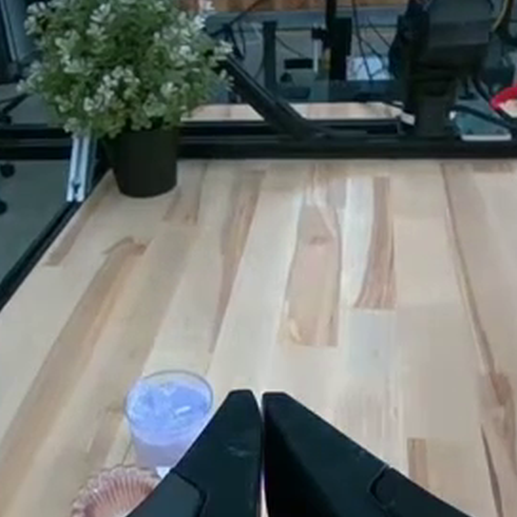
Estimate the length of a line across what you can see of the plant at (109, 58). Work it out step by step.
Real size ≈ 16.5 cm
Edge pixels: (40, 58), (221, 58)
Apparent size = 221 - 40 = 181 px
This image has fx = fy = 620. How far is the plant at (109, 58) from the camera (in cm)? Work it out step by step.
Depth = focal length × real size / apparent size = 620 × 16.5 / 181 = 56.5 cm
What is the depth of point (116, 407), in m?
0.41
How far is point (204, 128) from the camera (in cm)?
76.0
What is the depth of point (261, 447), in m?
0.09
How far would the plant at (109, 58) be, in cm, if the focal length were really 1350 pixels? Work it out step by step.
Depth = focal length × real size / apparent size = 1350 × 16.5 / 181 = 123.1 cm
